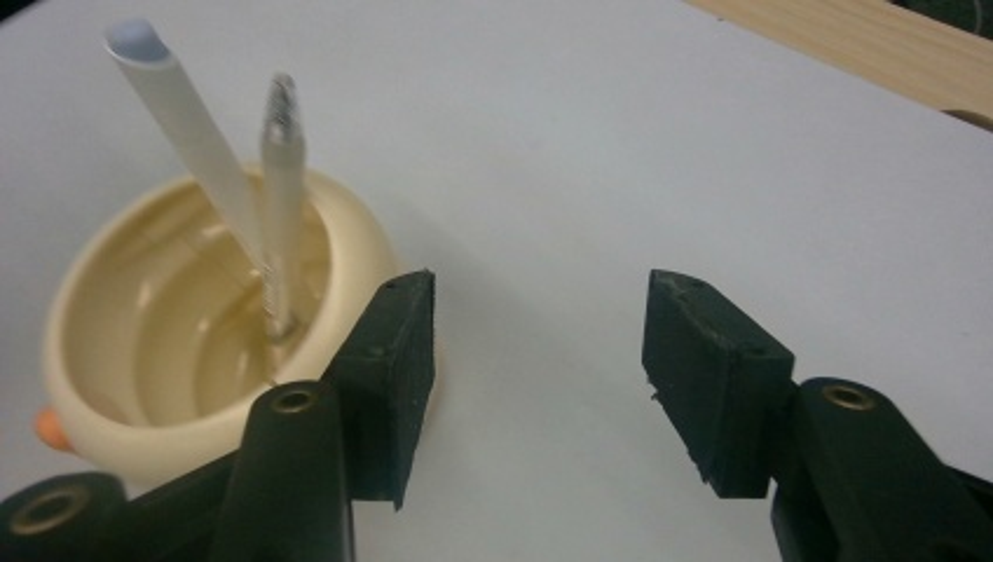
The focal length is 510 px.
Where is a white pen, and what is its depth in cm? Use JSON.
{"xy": [284, 151], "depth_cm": 13.7}
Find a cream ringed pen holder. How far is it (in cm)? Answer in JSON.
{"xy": [160, 371], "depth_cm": 16.5}
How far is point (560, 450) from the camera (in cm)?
20.3
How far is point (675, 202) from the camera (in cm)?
24.6
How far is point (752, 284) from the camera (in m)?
0.224
